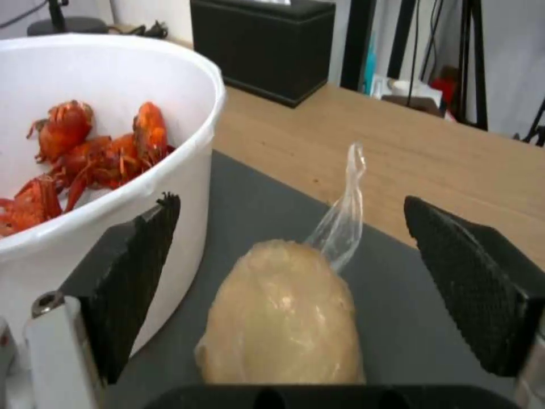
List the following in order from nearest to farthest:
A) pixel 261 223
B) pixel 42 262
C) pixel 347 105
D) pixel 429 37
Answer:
pixel 42 262 < pixel 261 223 < pixel 347 105 < pixel 429 37

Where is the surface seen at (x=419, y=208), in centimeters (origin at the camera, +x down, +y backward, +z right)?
(0.2, -11.7, 6.1)

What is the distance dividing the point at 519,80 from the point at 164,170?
107.33 inches

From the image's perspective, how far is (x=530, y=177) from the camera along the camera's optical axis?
299 mm

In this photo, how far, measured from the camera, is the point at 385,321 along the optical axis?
0.175 metres

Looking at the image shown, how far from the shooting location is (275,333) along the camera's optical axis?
0.373ft

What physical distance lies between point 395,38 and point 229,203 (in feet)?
3.245

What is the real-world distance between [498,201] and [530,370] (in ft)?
0.826

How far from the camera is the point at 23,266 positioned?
94 millimetres

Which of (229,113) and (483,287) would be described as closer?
(483,287)

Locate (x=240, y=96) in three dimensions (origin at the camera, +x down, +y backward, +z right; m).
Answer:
(-0.120, -0.420, -0.050)

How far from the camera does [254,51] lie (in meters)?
0.403

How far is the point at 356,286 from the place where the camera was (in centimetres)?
19.2

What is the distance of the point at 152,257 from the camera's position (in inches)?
3.82

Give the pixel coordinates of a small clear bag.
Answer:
(284, 318)

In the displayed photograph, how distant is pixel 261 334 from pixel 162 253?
0.046 meters

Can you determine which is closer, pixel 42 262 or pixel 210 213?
pixel 42 262

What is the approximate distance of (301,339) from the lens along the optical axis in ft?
0.374
